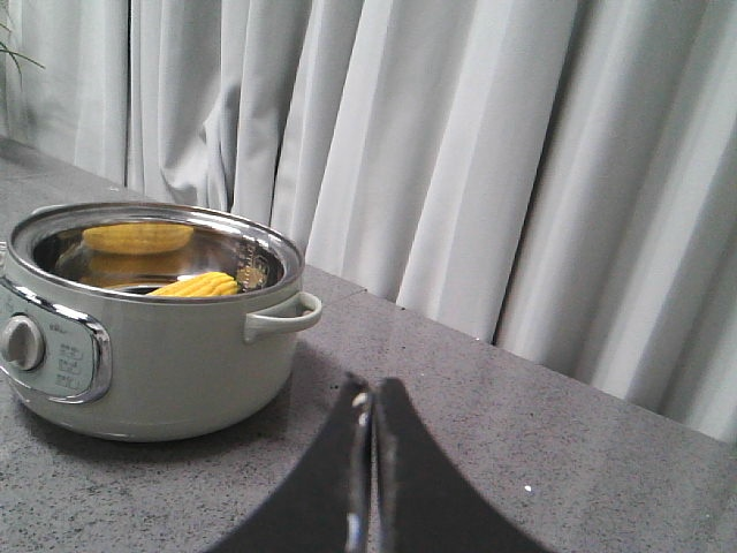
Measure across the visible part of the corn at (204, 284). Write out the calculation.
Real size ≈ 7.0 cm
Edge pixels: (161, 287), (236, 282)
Apparent size = √((236 − 161)² + (287 − 282)²) = 75 px
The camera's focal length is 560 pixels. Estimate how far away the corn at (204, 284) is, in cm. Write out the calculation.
Distance = focal length × real size ÷ apparent size = 560 × 7.0 ÷ 75 = 52.3 cm
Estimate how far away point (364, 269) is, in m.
0.848
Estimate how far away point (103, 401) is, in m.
0.401
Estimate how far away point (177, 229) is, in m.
0.583
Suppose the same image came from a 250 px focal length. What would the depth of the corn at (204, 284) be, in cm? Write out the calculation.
Distance = focal length × real size ÷ apparent size = 250 × 7.0 ÷ 75 = 23.3 cm
